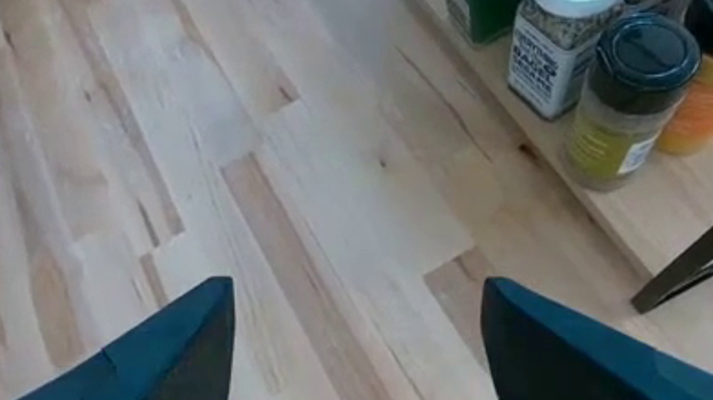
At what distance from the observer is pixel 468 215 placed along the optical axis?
1.379 ft

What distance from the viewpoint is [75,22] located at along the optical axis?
0.561 metres

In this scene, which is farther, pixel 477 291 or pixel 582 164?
pixel 477 291

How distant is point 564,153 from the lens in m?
0.374

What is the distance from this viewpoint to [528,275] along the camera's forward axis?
0.398 meters

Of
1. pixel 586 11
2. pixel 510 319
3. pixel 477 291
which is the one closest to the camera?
pixel 510 319

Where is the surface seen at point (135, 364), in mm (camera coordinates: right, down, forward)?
(-27, 20, 69)

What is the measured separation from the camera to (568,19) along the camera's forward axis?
31.3cm

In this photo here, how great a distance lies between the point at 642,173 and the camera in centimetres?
36.8

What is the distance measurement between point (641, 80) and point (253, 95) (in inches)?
11.99

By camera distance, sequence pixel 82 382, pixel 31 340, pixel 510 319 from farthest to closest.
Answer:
1. pixel 31 340
2. pixel 510 319
3. pixel 82 382

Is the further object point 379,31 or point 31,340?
point 379,31

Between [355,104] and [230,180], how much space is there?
0.117 m

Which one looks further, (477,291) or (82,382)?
(477,291)

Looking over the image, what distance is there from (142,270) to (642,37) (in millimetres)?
356

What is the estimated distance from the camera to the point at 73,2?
573 millimetres

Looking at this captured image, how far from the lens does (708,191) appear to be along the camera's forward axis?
1.179 feet

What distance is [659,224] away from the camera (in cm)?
35.6

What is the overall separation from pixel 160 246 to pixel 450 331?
22.3 cm

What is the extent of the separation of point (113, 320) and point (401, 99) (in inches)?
10.90

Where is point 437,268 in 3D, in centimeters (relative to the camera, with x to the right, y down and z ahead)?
(5.4, 4.6, 40.8)

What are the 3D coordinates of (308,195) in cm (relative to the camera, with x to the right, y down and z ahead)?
(-3.7, -0.3, 44.4)

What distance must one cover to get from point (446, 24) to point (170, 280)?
0.279 metres
